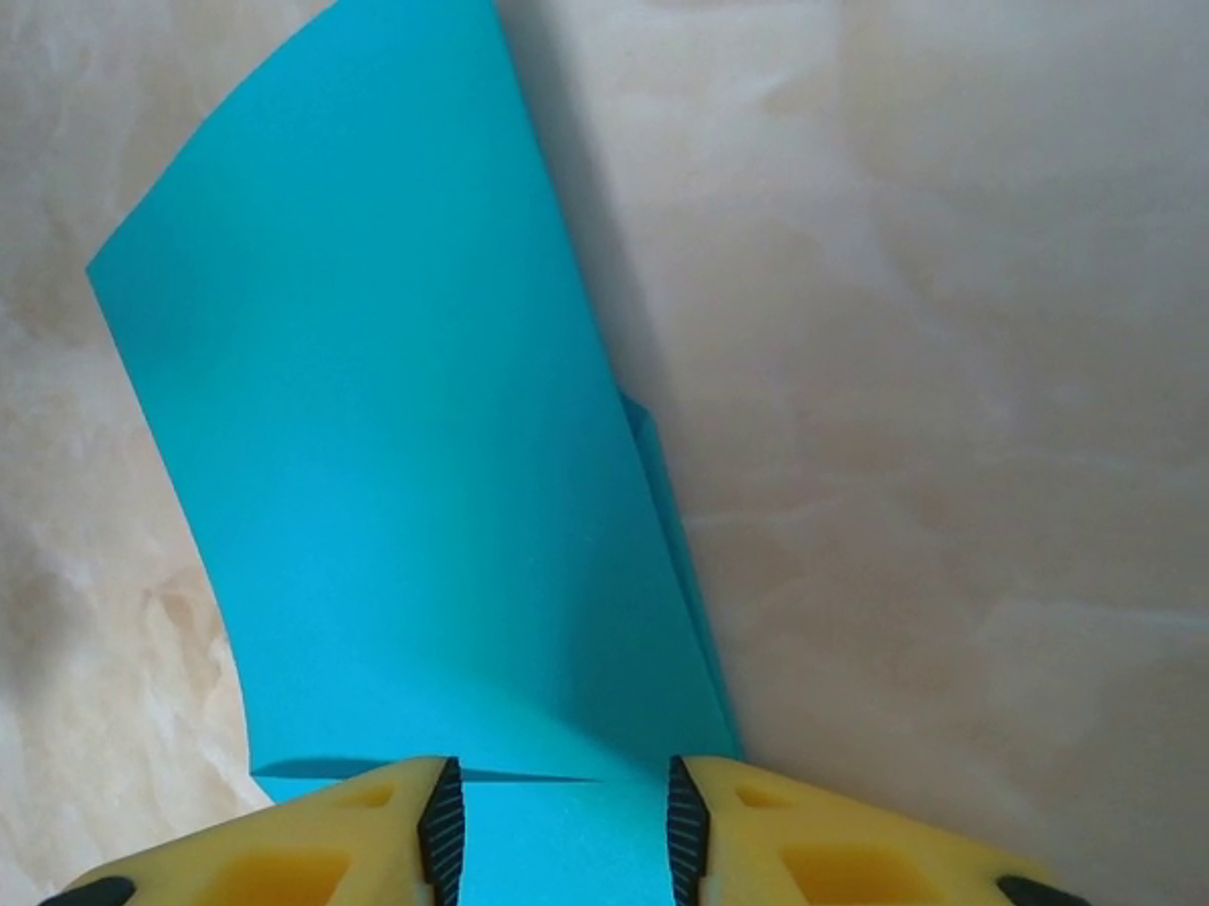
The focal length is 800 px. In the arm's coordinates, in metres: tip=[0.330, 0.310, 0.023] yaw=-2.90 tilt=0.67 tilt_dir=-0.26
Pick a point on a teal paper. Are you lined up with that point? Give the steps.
Teal paper: at (344, 304)
Going straight down, the gripper lands at: (603, 767)
Error right in the picture ~ -0.041 m
Error up in the picture ~ 0.060 m
Picture right, in the arm's axes = (cos(yaw), sin(yaw)) = (cos(-2.90), sin(-2.90)) = (-0.971, -0.239)
Picture up, in the arm's axes = (-sin(yaw), cos(yaw)) = (0.239, -0.971)
Move = error right * picture right + error up * picture up = -0.041 * (-0.971, -0.239) + 0.060 * (0.239, -0.971) = (0.054, -0.048) m
New position = tip + move = (0.330, 0.310) + (0.054, -0.048) = (0.384, 0.262) m
Distance to move = sqrt(0.054**2 + (-0.048)**2) = 0.072 m
Lined up (within 0.02 m)? 0.072 >= 0.02, so no
